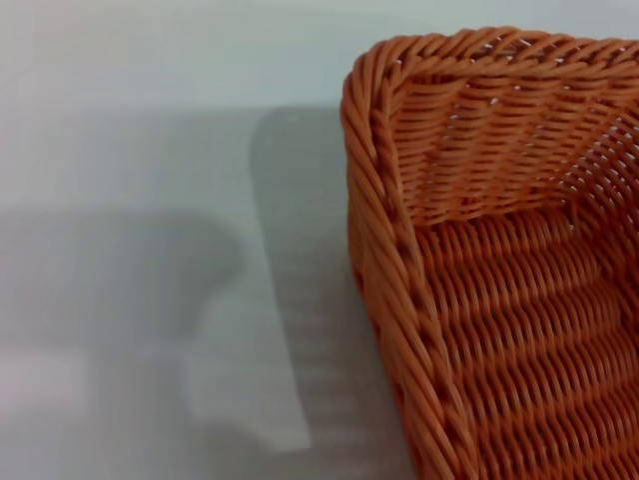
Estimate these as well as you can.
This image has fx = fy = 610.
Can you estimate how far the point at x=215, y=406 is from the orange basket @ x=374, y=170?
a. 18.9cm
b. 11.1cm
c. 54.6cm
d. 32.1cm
b. 11.1cm
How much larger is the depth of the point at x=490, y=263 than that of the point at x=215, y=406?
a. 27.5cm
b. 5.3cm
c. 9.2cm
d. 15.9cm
b. 5.3cm
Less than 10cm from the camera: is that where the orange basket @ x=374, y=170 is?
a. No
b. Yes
a. No
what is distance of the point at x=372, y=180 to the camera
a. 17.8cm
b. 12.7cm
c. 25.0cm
a. 17.8cm
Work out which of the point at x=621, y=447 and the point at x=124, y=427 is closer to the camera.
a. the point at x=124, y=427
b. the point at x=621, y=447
a. the point at x=124, y=427
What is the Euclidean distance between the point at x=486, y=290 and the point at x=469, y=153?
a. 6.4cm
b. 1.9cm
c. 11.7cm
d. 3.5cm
a. 6.4cm
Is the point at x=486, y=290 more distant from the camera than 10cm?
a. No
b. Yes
b. Yes
